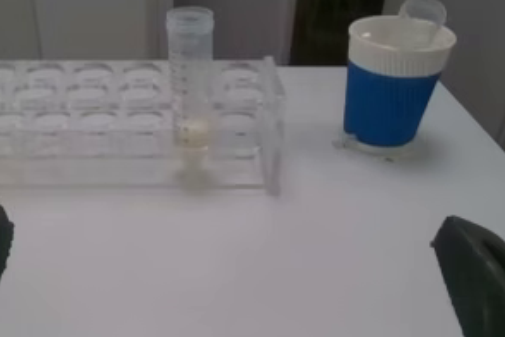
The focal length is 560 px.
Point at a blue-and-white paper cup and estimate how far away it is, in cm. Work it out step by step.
Location: (395, 64)
Endpoints: (395, 147), (403, 17)
Apparent size = √((403 − 395)² + (147 − 17)²) = 130 px
Physical size ≈ 10.1 cm
Depth = focal length × physical size ÷ apparent size = 560 × 10.1 ÷ 130 = 43.5 cm
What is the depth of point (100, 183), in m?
0.42
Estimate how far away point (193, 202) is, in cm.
40.5
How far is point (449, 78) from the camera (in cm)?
153.6
